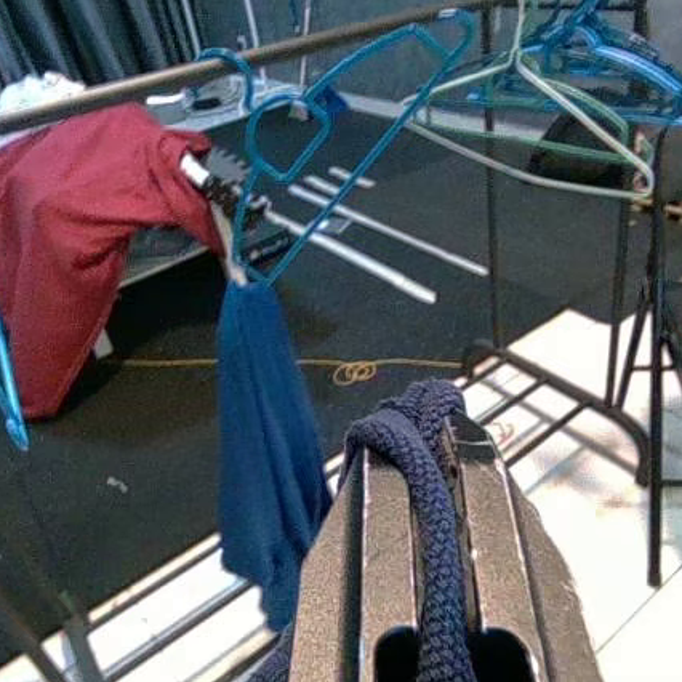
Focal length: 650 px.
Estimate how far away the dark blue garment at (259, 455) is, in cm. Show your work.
Actual span ≈ 12.3 cm
Opposite edges: (221, 456), (320, 455)
Span in pixels = sqrt((320 - 221)^2 + (456 - 455)^2) = 99 px
Depth = focal length * actual span / span in pixels = 650 * 12.3 / 99 = 80.8 cm
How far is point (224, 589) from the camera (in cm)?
118.6
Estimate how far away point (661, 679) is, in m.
0.992
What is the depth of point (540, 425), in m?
1.433
